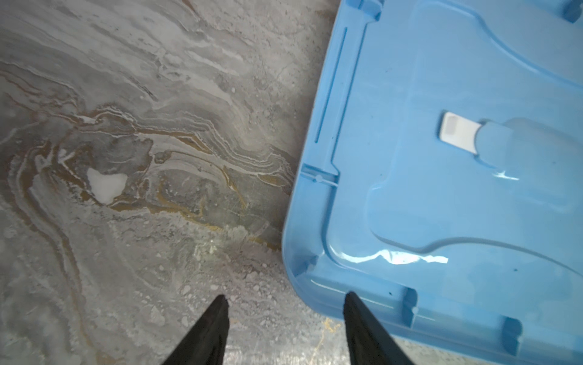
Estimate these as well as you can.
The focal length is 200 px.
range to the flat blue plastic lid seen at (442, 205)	13.3 cm
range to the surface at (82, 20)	11.9 cm
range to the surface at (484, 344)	13.2 cm
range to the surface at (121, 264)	11.6 cm
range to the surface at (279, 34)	13.1 cm
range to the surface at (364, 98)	12.9 cm
